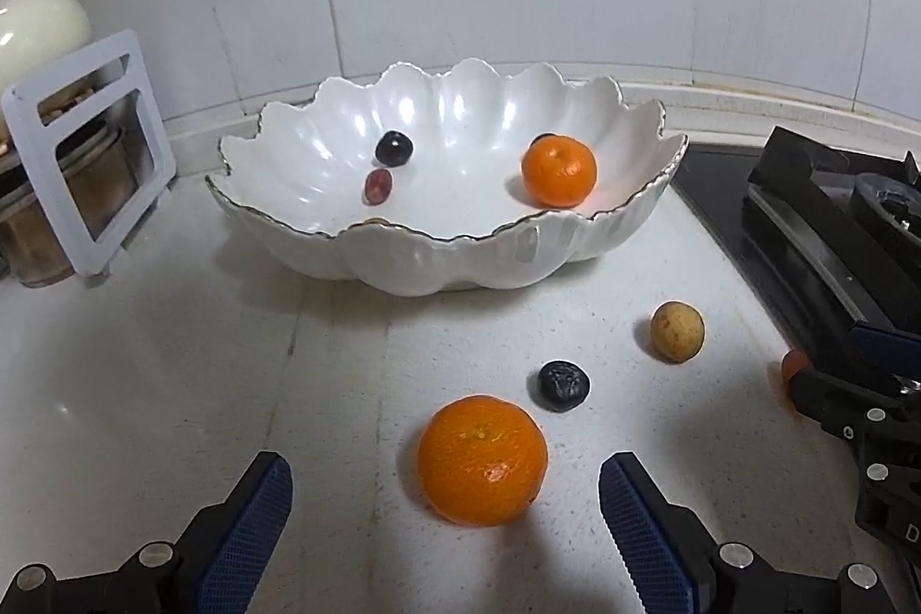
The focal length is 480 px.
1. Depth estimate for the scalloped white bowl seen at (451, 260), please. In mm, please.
191 mm
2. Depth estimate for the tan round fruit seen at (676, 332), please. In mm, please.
198 mm
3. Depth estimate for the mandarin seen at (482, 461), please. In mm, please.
146 mm
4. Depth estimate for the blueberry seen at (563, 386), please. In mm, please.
189 mm
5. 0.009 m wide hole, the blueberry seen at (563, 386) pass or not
no
